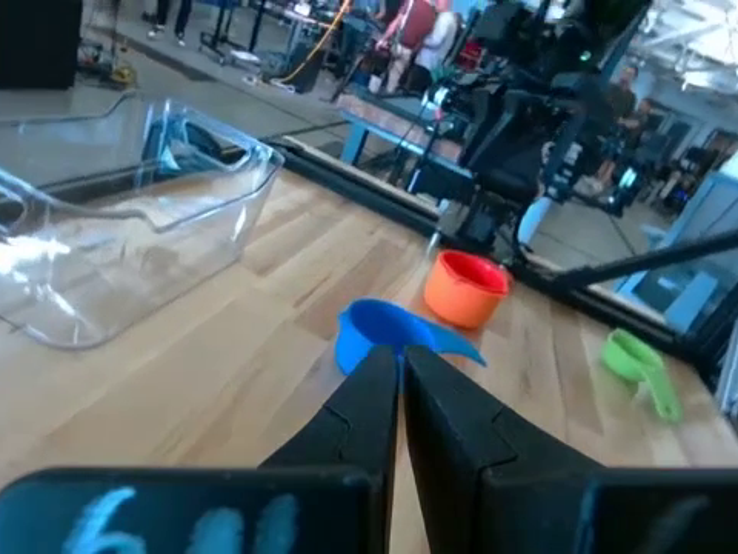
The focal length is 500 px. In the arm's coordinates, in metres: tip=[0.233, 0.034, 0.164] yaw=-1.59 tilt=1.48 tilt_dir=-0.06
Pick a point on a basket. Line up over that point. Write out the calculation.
Basket: pixel (76, 216)
Spot straight below the gripper: below the image
Error right in the image: about -0.144 m
Error up in the image: about 0.165 m
Image right, in the arm's axes = (cos(yaw), sin(yaw)) = (cos(-1.59), sin(-1.59)) = (-0.019, -1.000)
Image up, in the arm's axes = (-sin(yaw), cos(yaw)) = (1.000, -0.019)
Move = error right * image right + error up * image up = -0.144 * (-0.019, -1.000) + 0.165 * (1.000, -0.019) = (0.168, 0.141) m
Goal = tip + move = (0.233, 0.034) + (0.168, 0.141) = (0.401, 0.175) m
Distance to move = sqrt(0.168^2 + 0.141^2) = 0.219 m
Lined up to begin with (within 0.02 m)? 0.219 >= 0.02, so no
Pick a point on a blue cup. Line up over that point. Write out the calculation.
Blue cup: pixel (377, 323)
Spot straight below the gripper: below the image
Error right in the image: about 0.062 m
Error up in the image: about 0.278 m
Image right, in the arm's axes = (cos(yaw), sin(yaw)) = (cos(-1.59), sin(-1.59)) = (-0.019, -1.000)
Image up, in the arm's axes = (-sin(yaw), cos(yaw)) = (1.000, -0.019)
Move = error right * image right + error up * image up = 0.062 * (-0.019, -1.000) + 0.278 * (1.000, -0.019) = (0.277, -0.067) m
Goal = tip + move = (0.233, 0.034) + (0.277, -0.067) = (0.510, -0.033) m
Distance to move = sqrt(0.277^2 + (-0.067)^2) = 0.285 m
Lined up to begin with (within 0.02 m)? 0.285 >= 0.02, so no
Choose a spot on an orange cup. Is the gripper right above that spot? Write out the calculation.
Orange cup: pixel (466, 290)
Spot straight below the gripper: below the image
Error right in the image: about 0.158 m
Error up in the image: about 0.375 m
Image right, in the arm's axes = (cos(yaw), sin(yaw)) = (cos(-1.59), sin(-1.59)) = (-0.019, -1.000)
Image up, in the arm's axes = (-sin(yaw), cos(yaw)) = (1.000, -0.019)
Move = error right * image right + error up * image up = 0.158 * (-0.019, -1.000) + 0.375 * (1.000, -0.019) = (0.372, -0.165) m
Goal = tip + move = (0.233, 0.034) + (0.372, -0.165) = (0.605, -0.131) m
Distance to move = sqrt(0.372^2 + (-0.165)^2) = 0.407 m
Lined up (within 0.02 m)? 0.407 >= 0.02, so no
